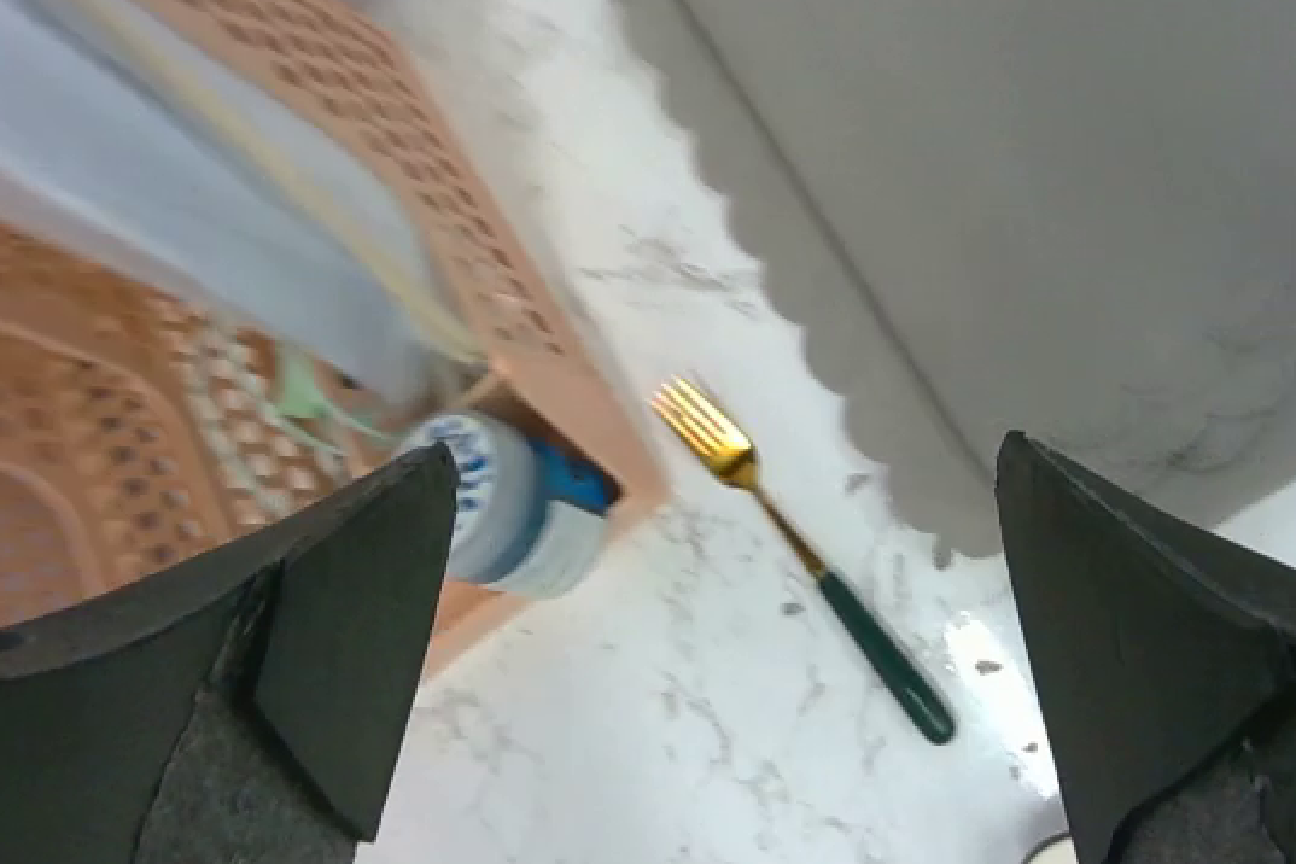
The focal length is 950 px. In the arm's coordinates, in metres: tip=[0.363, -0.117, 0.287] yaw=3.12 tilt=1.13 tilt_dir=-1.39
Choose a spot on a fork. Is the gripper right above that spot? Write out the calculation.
Fork: at (684, 406)
Going straight down, the gripper lands at: (980, 516)
Offset right in the image ≈ -0.133 m
Offset up in the image ≈ 0.053 m
Image right, in the arm's axes = (cos(yaw), sin(yaw)) = (cos(3.12), sin(3.12)) = (-1.000, 0.022)
Image up, in the arm's axes = (-sin(yaw), cos(yaw)) = (-0.022, -1.000)
Move = offset right × image right + offset up × image up = -0.133 × (-1.000, 0.022) + 0.053 × (-0.022, -1.000) = (0.132, -0.056) m
Target = tip + move = (0.363, -0.117) + (0.132, -0.056) = (0.495, -0.173) m
Distance to move = √(0.132² + (-0.056)²) = 0.143 m
Lined up (within 0.02 m)? 0.143 ≥ 0.02, so no
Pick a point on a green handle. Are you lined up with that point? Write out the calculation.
Green handle: at (898, 672)
Going straight down, the gripper lands at: (980, 516)
Offset right in the image ≈ -0.036 m
Offset up in the image ≈ -0.063 m
Image right, in the arm's axes = (cos(yaw), sin(yaw)) = (cos(3.12), sin(3.12)) = (-1.000, 0.022)
Image up, in the arm's axes = (-sin(yaw), cos(yaw)) = (-0.022, -1.000)
Move = offset right × image right + offset up × image up = -0.036 × (-1.000, 0.022) + (-0.063) × (-0.022, -1.000) = (0.037, 0.062) m
Target = tip + move = (0.363, -0.117) + (0.037, 0.062) = (0.400, -0.055) m
Distance to move = √(0.037² + 0.062²) = 0.072 m
Lined up (within 0.02 m)? 0.072 ≥ 0.02, so no
